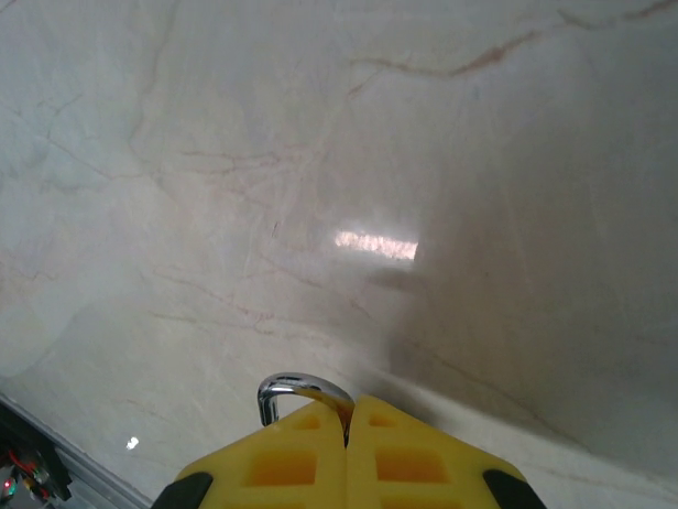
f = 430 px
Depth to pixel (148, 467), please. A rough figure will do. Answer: 9in.
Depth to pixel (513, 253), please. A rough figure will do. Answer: 3in.
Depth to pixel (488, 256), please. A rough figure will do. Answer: 3in.
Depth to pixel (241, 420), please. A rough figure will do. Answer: 6in.
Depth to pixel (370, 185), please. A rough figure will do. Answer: 3in.
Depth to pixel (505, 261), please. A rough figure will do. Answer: 3in.
